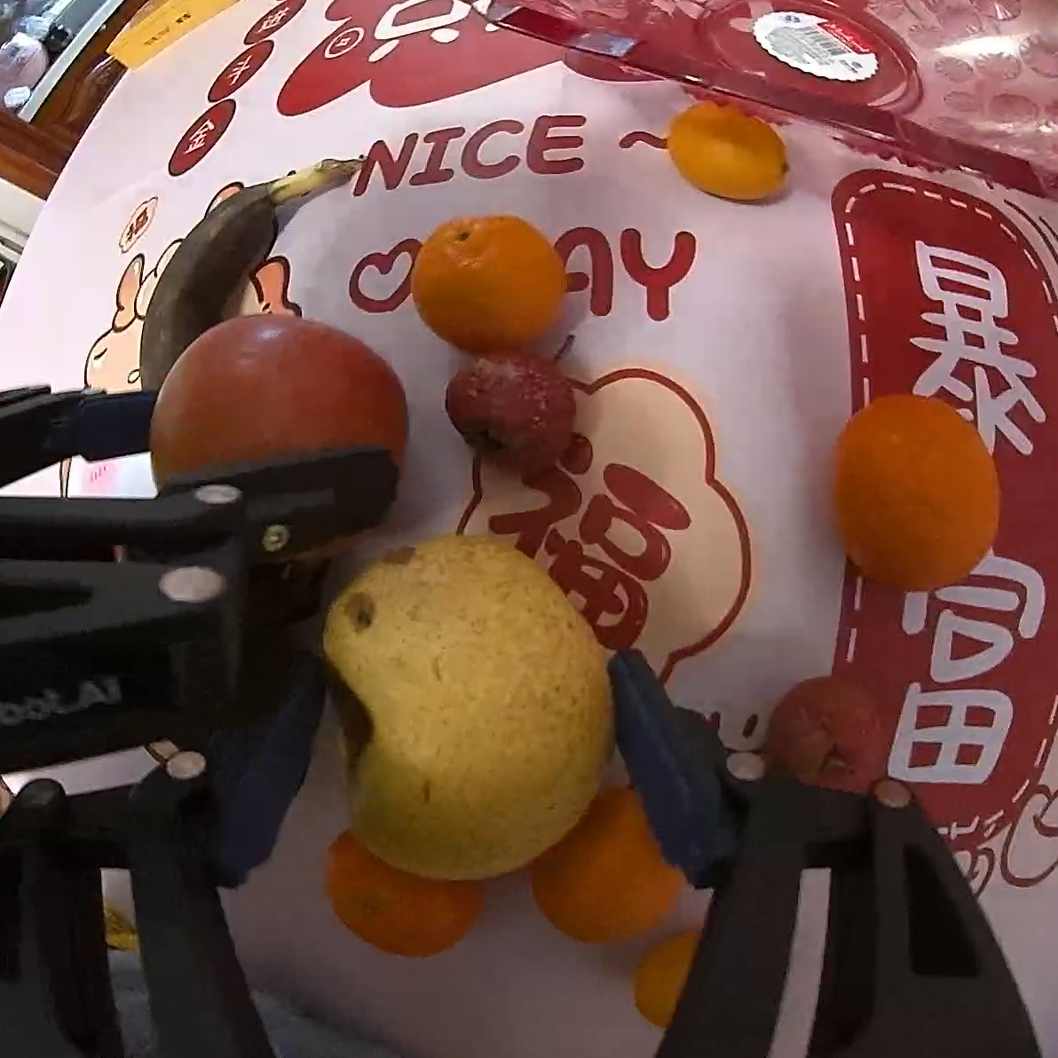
<question>Of the yellow pear and the red apple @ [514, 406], is the yellow pear the one that isn't nearer the camera?</question>
<answer>no</answer>
<question>In a depth image where larger numbers mean farther from the camera, which would have the larger value, the yellow pear or the red apple?</question>
<answer>the red apple</answer>
